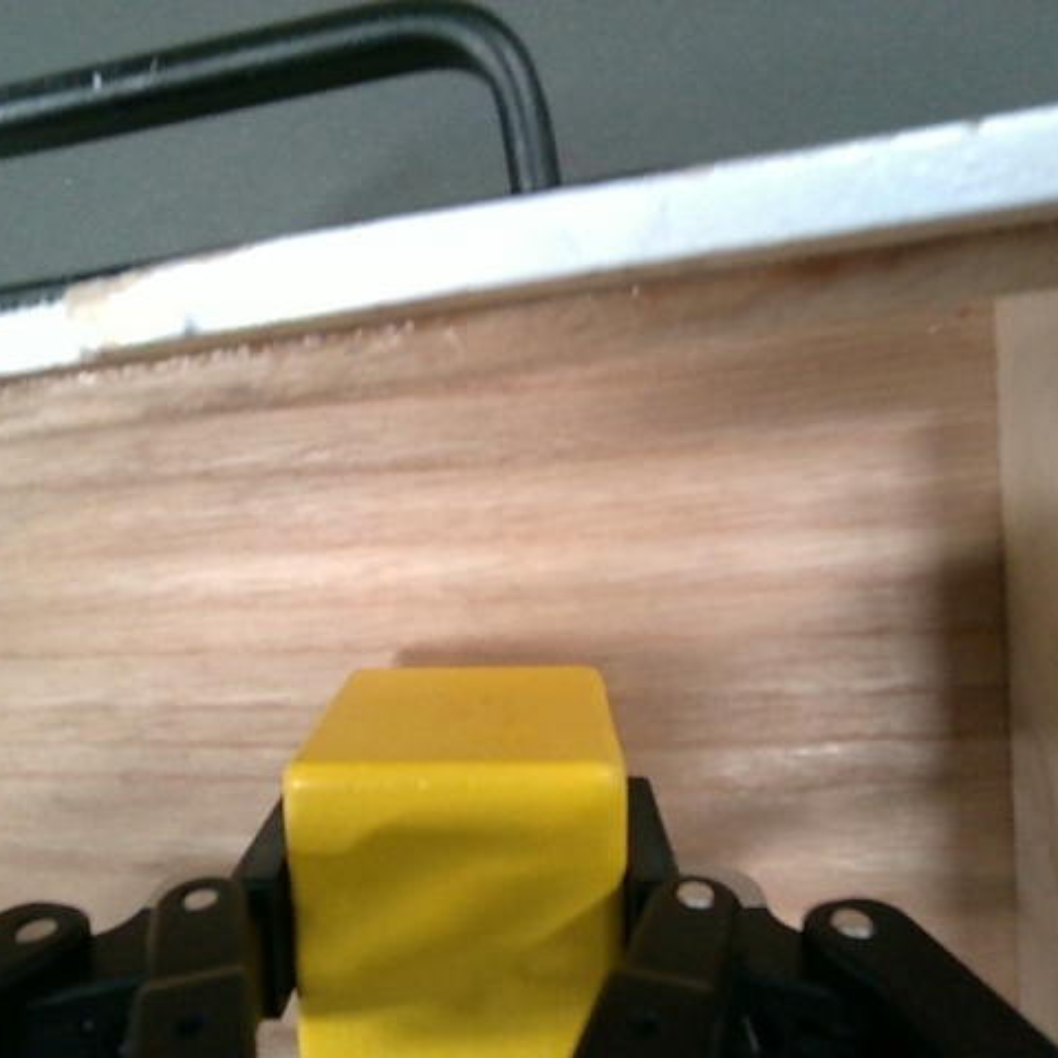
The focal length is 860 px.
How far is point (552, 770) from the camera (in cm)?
11.6
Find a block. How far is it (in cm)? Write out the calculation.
Location: (452, 871)
Opposite edges: (287, 861), (627, 861)
Span in pixels = 627 - 287 = 340 px
True span: about 4.7 cm
Distance = focal length * true span / span in pixels = 860 * 4.7 / 340 = 11.9 cm
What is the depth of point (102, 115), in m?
0.137
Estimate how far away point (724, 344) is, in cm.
16.0
